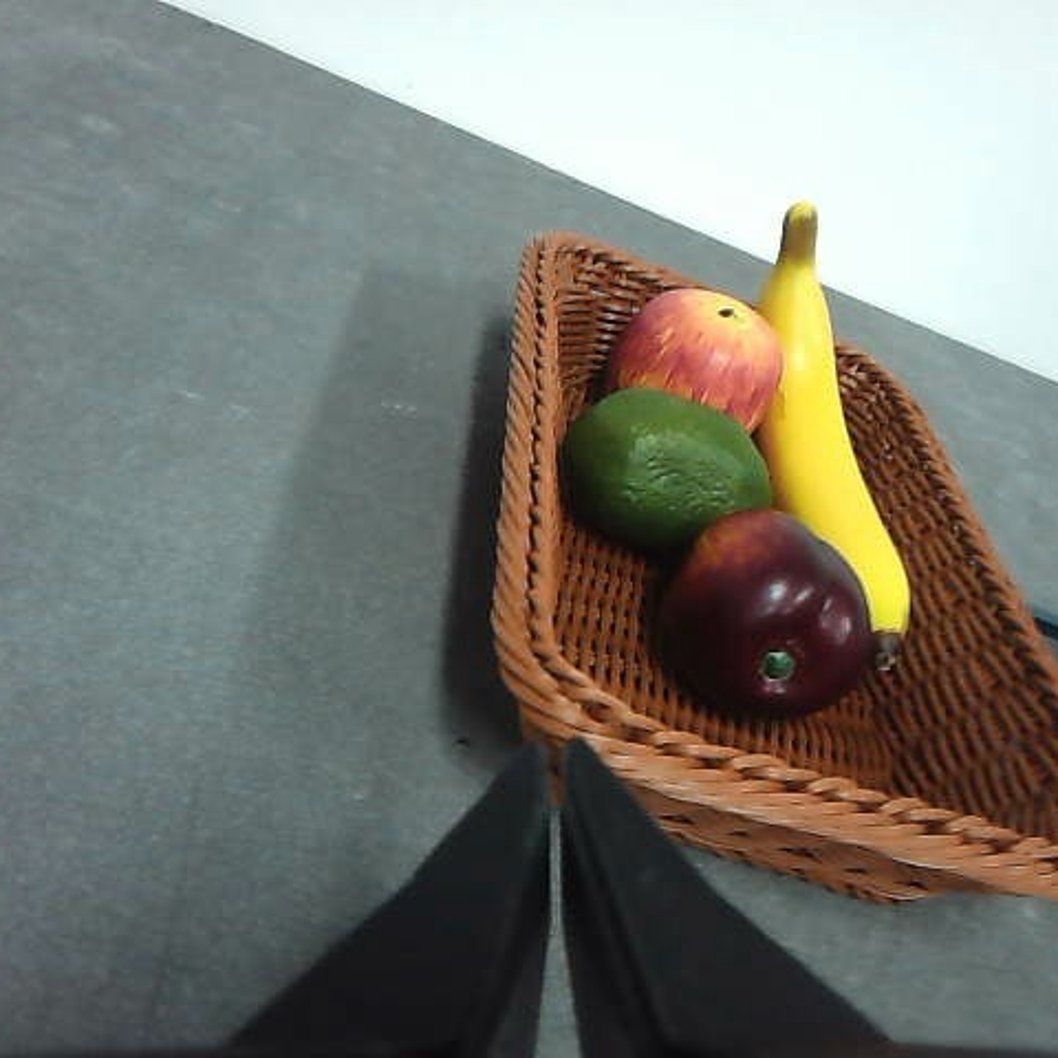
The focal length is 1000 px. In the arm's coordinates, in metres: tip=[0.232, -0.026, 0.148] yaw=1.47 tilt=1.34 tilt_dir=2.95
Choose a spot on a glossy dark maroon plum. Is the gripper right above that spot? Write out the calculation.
Glossy dark maroon plum: at (765, 616)
Where the gripper would land: below the picture
Error right in the picture ≈ 0.092 m
Error up in the picture ≈ 0.143 m
Picture right, in the arm's axes = (cos(yaw), sin(yaw)) = (cos(1.47), sin(1.47)) = (0.101, 0.995)
Picture up, in the arm's axes = (-sin(yaw), cos(yaw)) = (-0.995, 0.101)
Move = error right × picture right + error up × picture up = 0.092 × (0.101, 0.995) + 0.143 × (-0.995, 0.101) = (-0.133, 0.106) m
Target = tip + move = (0.232, -0.026) + (-0.133, 0.106) = (0.099, 0.080) m
Length of the move = √((-0.133)² + 0.106²) = 0.170 m
Lined up (within 0.02 m)? 0.170 ≥ 0.02, so no
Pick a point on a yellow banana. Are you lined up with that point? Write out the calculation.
Yellow banana: at (821, 441)
Where the gripper would land: below the picture
Error right in the picture ≈ 0.141 m
Error up in the picture ≈ 0.275 m
Picture right, in the arm's axes = (cos(yaw), sin(yaw)) = (cos(1.47), sin(1.47)) = (0.101, 0.995)
Picture up, in the arm's axes = (-sin(yaw), cos(yaw)) = (-0.995, 0.101)
Move = error right × picture right + error up × picture up = 0.141 × (0.101, 0.995) + 0.275 × (-0.995, 0.101) = (-0.259, 0.168) m
Target = tip + move = (0.232, -0.026) + (-0.259, 0.168) = (-0.027, 0.142) m
Length of the move = √((-0.259)² + 0.168²) = 0.309 m
Lined up (within 0.02 m)? 0.309 ≥ 0.02, so no
